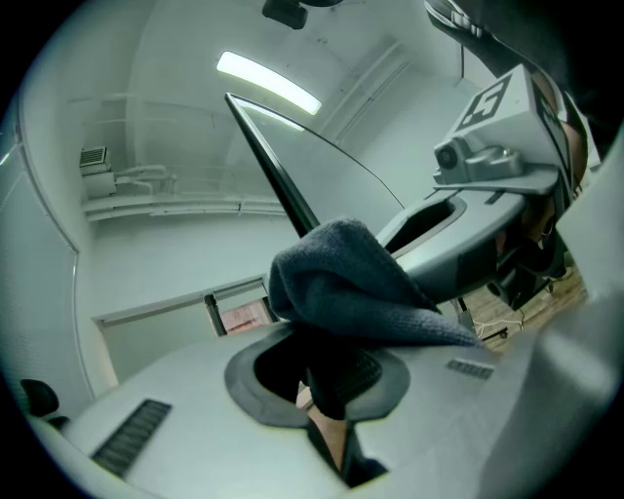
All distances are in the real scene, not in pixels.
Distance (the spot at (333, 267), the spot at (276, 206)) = 265 cm
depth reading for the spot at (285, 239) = 269 cm
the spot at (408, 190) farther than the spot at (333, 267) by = 196 cm
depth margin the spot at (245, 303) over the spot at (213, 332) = 45 cm
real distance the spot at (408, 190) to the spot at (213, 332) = 342 cm
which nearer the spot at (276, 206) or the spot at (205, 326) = the spot at (205, 326)
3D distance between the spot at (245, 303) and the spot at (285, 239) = 132 cm
